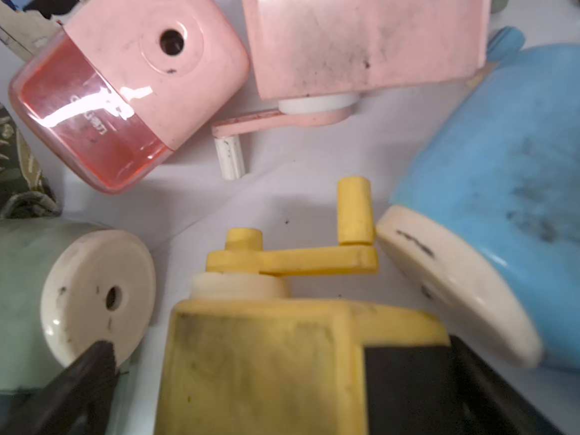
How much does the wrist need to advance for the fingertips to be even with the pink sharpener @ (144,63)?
5.6 cm forward.
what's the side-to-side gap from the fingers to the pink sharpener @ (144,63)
Estimate: 4.3 cm left.
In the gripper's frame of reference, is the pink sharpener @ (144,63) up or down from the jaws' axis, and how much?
The gripper should go 6.8 cm up.
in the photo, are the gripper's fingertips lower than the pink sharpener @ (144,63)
Yes.
